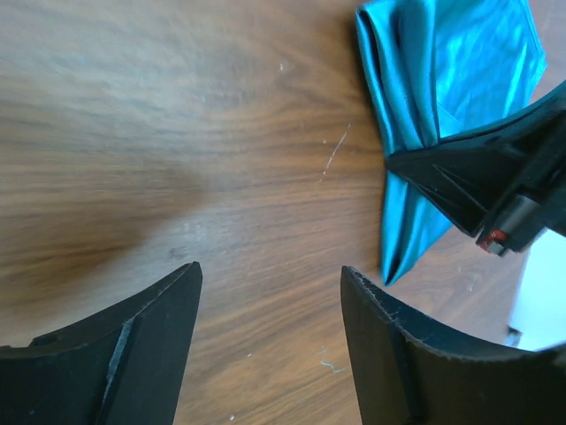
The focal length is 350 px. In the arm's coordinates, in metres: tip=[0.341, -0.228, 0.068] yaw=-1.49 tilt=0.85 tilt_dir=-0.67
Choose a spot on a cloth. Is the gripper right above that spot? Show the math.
Cloth: pixel (451, 66)
Spot straight below the gripper: (211, 239)
Gap right in the image ≈ 0.225 m
Gap up in the image ≈ 0.109 m
Image right, in the arm's axes = (cos(yaw), sin(yaw)) = (cos(-1.49), sin(-1.49)) = (0.081, -0.997)
Image up, in the arm's axes = (-sin(yaw), cos(yaw)) = (0.997, 0.081)
Move = gap right × image right + gap up × image up = 0.225 × (0.081, -0.997) + 0.109 × (0.997, 0.081) = (0.127, -0.215) m
Goal = tip + move = (0.341, -0.228) + (0.127, -0.215) = (0.468, -0.443) m
Distance to move = √(0.127² + (-0.215)²) = 0.250 m
Lined up (within 0.02 m)? 0.250 ≥ 0.02, so no
